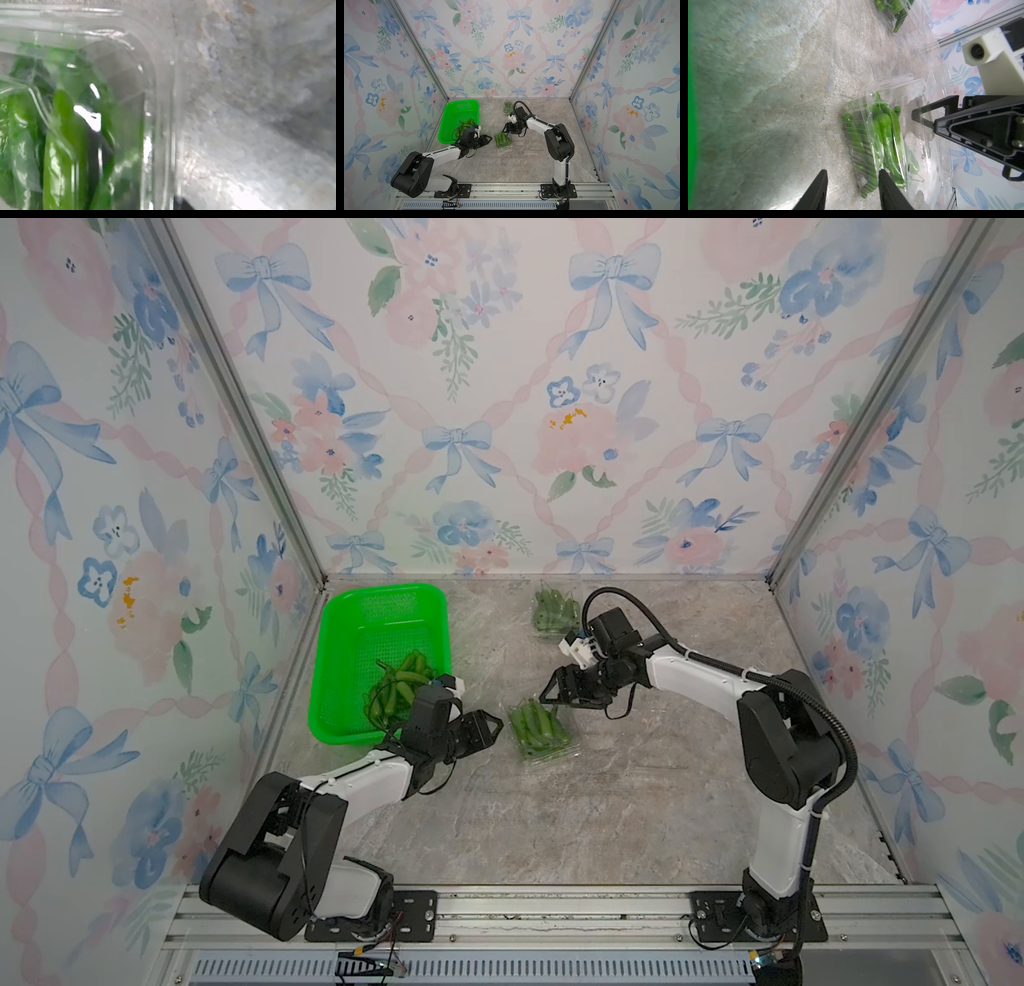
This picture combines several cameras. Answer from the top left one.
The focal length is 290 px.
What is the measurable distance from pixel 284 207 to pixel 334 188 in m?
0.019

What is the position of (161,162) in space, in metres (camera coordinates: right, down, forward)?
(-0.005, 0.025, 0.156)

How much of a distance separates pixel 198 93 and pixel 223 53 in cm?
2.0

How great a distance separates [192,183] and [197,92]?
0.136ft

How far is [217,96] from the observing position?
0.138 metres

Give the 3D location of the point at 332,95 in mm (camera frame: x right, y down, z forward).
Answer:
(53, -5, 125)

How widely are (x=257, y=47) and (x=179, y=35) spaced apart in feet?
0.099

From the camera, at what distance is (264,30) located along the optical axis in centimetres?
12.4

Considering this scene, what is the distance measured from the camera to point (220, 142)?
0.144 m

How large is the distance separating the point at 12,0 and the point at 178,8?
11.1cm

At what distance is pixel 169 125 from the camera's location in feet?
0.493

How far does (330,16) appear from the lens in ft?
0.383

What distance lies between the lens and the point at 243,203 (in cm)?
14.9

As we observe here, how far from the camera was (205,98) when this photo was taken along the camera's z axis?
0.141 m

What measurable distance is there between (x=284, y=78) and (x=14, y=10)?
5.96 inches

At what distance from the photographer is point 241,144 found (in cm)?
14.1

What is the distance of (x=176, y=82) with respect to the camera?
0.469 feet

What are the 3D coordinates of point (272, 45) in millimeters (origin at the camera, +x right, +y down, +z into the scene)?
(37, -22, 125)
